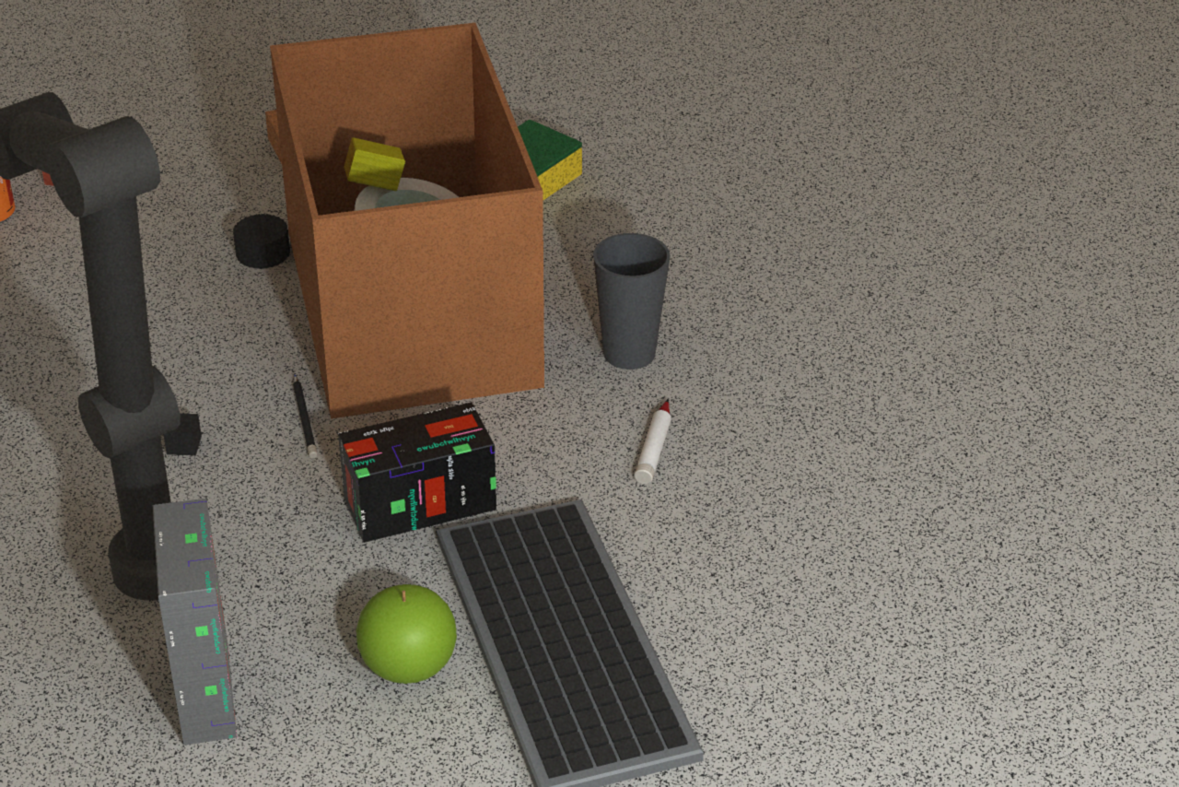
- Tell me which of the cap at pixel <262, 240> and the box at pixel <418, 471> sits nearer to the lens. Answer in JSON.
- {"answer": "box"}
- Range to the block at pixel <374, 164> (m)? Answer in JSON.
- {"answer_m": 1.99}
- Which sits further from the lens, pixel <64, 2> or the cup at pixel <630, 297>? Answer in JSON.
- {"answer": "pixel <64, 2>"}
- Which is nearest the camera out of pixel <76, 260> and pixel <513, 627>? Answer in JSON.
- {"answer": "pixel <513, 627>"}
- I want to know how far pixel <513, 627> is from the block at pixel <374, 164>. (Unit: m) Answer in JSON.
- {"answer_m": 0.52}
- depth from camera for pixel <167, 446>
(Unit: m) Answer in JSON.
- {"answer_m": 1.88}
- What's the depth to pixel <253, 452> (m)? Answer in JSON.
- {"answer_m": 1.89}
